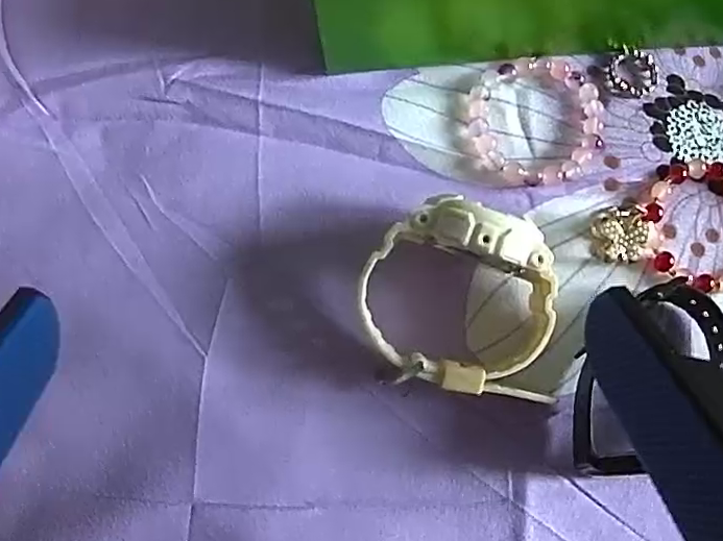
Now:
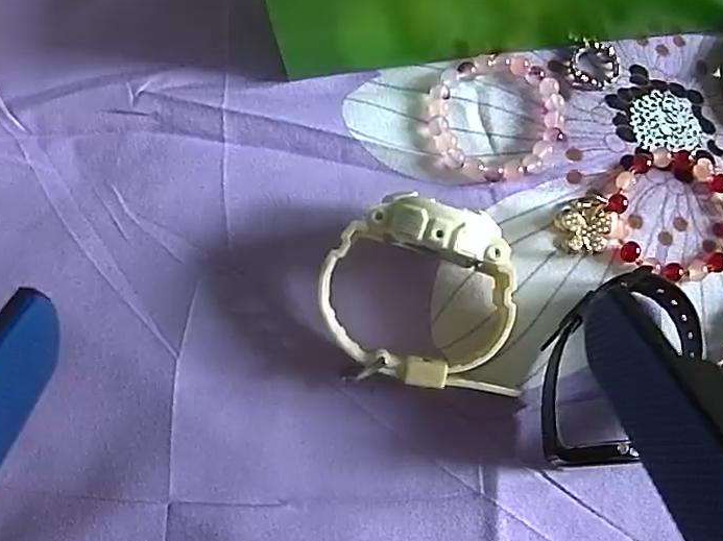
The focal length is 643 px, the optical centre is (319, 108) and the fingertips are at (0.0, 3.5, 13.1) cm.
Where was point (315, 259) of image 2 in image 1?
[353, 259]
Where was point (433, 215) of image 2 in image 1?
[480, 219]
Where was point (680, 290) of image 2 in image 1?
[712, 301]
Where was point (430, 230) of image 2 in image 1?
[476, 235]
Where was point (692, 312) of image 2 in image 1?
out of view
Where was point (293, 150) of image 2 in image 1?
[329, 146]
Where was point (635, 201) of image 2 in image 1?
[670, 211]
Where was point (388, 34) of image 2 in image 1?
[427, 33]
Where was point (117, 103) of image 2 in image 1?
[147, 91]
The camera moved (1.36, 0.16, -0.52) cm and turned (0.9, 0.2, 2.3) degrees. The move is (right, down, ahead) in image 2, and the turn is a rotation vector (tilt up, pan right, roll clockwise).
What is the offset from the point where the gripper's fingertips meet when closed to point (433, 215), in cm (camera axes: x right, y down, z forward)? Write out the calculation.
In image 1: (480, 219)
Lens distortion: small
Without the rotation = (480, 219) rotated by (-0.9, -0.2, -2.3) degrees = (483, 223)
Shift in x = 483 - 433 = 50 px
Pixels from centre = 483 - 319 = 164 px
Depth = (focal length * move right - pixels from centre * move ahead) / shift = (643 * 1.36 - 164 * (-0.52)) / 50 = (874.48 - (-85.28)) / 50 = 959.76 / 50 = 19.2 cm
Right of the camera = (x - centre x) * depth / focal length = (433 - 319) * 19.2 / 643 = 3.4 cm
Down from the camera = (y - centre y) * depth / focal length = (215 - 108) * 19.2 / 643 = 3.2 cm
Offset = (right, down, depth) - fingertips = (3.4, 3.2, 19.2) - (0.0, 3.5, 13.1) = (3.4, -0.3, 6.1) cm
Is that point where the fingertips would close? no
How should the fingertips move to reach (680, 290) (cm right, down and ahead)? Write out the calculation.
In image 1: (712, 301)
Lens distortion: too large to triangulate
Estimated depth: about 18.8 cm
Right of the camera: about 12.4 cm
Down from the camera: about 6.2 cm
Offset = (right, down, depth) - fingertips = (12.4, 6.2, 18.8) - (0.0, 3.5, 13.1) = (12.4, 2.7, 5.7) cm
Is that point where the fingertips would close? no
